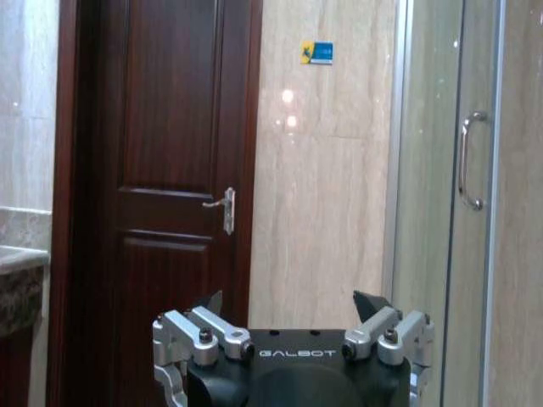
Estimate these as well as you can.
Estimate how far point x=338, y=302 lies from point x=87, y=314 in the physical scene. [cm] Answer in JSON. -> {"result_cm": 110.8}
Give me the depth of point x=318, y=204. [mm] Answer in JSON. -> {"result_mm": 1070}
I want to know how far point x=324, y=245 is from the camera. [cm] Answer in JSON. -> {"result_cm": 106.8}
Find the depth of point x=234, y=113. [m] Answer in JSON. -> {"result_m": 1.190}
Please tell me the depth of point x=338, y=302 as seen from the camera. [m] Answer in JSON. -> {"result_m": 1.063}
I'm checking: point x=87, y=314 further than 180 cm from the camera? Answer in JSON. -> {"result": false}
